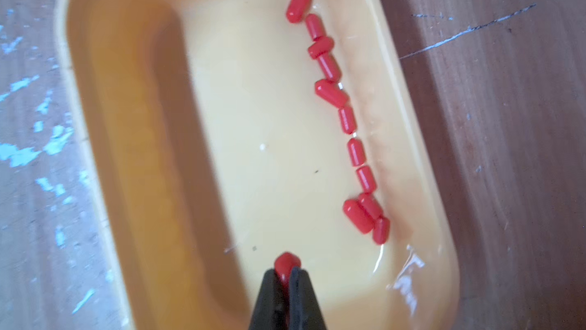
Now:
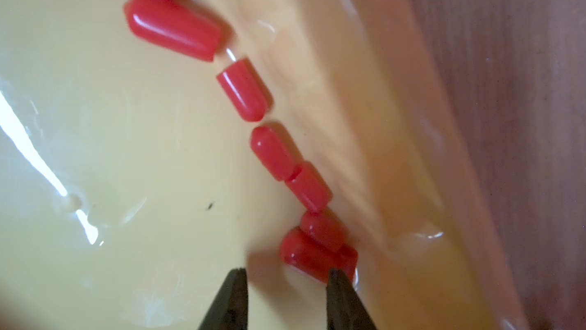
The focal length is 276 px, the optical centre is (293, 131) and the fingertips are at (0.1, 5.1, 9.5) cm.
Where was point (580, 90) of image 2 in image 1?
[576, 132]
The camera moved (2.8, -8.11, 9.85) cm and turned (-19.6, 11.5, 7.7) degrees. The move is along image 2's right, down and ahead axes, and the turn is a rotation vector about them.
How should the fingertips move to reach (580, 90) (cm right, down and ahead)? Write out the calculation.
Match in image 1: (576, 132)
Lens distortion: small
Without the rotation = (576, 132) rotated by (19.6, -11.5, -7.7) degrees = (488, 10)
Shift in x = 488 - 580 = -92 px
Pixels from centre = 488 - 293 = 195 px
Depth = (focal length · move right - pixels from centre · move ahead) / shift = (276 · 2.8 - 195 · 9.85) / (-92) = (772.8 - 1920.75) / (-92) = -1147.95 / (-92) = 12.5 cm
Right of the camera ≈ 13.0 cm
Down from the camera ≈ -1.7 cm
Offset = (right, down, depth) - fingertips = (13.0, -1.7, 12.5) - (0.1, 5.1, 9.5) = (12.9, -6.8, 3.0) cm
Between the fingers? no
